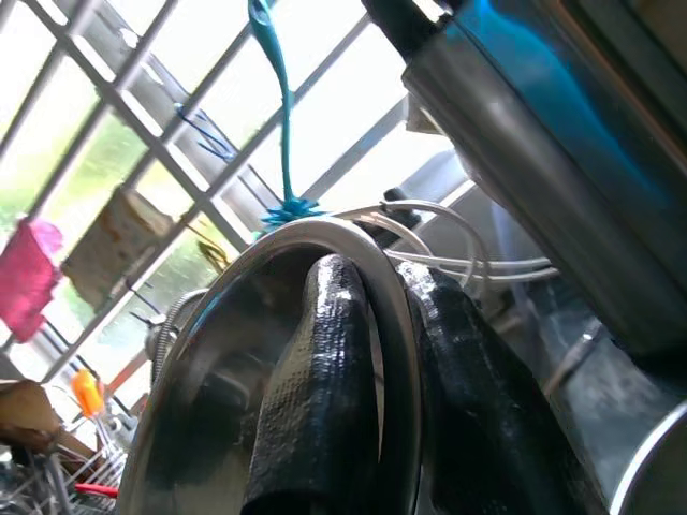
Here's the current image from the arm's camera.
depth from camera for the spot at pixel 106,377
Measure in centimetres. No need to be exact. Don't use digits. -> eighty-two centimetres
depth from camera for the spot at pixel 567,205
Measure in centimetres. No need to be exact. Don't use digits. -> twenty-four centimetres
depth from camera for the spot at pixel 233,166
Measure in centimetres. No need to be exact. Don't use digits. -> sixty-three centimetres
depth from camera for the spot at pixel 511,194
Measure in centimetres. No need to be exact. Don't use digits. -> twenty-six centimetres
